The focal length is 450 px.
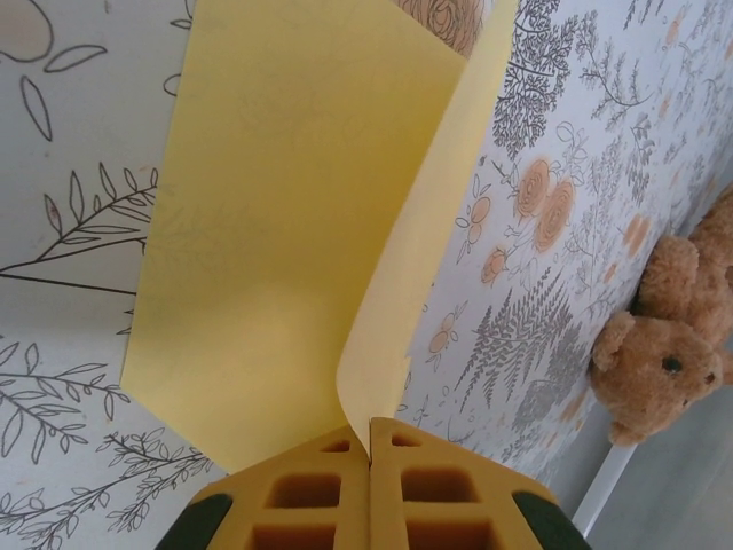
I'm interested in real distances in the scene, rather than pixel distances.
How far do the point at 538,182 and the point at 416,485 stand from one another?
0.17 meters

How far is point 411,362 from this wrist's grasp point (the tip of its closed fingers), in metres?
0.10

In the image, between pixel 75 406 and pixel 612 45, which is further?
pixel 612 45

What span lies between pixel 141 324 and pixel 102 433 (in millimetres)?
28

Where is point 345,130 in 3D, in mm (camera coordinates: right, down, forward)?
(-4, -34, 107)

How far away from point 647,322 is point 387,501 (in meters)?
0.49

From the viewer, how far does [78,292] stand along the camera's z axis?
0.283ft

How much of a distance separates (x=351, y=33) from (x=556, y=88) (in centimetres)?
12.0

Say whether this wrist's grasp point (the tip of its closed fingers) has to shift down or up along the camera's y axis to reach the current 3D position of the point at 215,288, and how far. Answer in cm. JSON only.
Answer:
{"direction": "up", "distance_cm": 3.2}

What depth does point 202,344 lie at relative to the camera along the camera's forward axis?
0.10 meters

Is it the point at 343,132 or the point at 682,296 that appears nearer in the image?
the point at 343,132

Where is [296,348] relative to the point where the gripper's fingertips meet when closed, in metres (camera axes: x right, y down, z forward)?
(-0.019, -0.016, 0.022)

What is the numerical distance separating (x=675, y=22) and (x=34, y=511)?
0.35 meters

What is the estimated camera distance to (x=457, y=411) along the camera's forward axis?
0.25 metres

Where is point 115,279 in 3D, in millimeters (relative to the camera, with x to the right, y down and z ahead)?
(-49, 1, 90)

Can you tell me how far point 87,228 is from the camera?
0.271 ft

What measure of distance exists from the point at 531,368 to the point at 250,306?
0.27 m

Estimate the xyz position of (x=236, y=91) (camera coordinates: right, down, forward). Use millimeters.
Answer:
(-25, -37, 89)

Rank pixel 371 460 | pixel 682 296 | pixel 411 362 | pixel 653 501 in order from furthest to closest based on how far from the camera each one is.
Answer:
pixel 653 501, pixel 682 296, pixel 411 362, pixel 371 460

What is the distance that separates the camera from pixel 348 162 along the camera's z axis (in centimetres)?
11.1

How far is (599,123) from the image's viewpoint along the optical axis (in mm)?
232

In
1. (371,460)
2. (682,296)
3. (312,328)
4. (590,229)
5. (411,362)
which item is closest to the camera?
(371,460)

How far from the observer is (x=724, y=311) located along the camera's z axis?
0.49 metres

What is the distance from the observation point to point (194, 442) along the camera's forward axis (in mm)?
119

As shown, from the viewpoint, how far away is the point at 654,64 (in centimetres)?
25.4

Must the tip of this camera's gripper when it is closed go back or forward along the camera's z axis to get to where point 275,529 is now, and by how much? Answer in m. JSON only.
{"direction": "back", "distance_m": 0.035}

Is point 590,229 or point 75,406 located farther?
point 590,229
